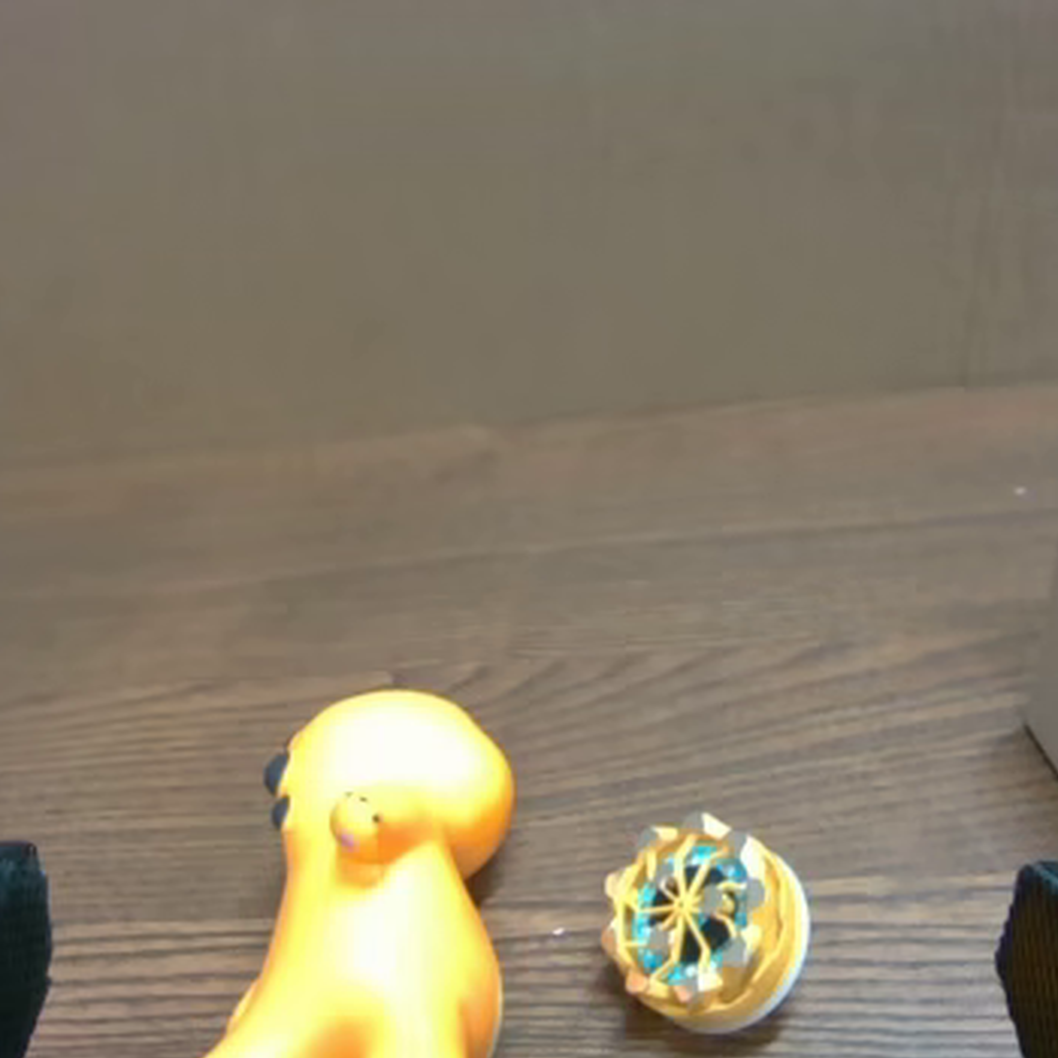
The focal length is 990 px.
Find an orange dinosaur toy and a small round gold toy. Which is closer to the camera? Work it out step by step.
Orange dinosaur toy: pixel (370, 1008), depth ≈ 20.2 cm
Small round gold toy: pixel (705, 935), depth ≈ 24.5 cm
Depths: 20.2 < 24.5
Closer to the camera: orange dinosaur toy
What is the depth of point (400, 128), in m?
0.53
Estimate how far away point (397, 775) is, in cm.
27.1
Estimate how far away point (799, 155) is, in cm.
53.0
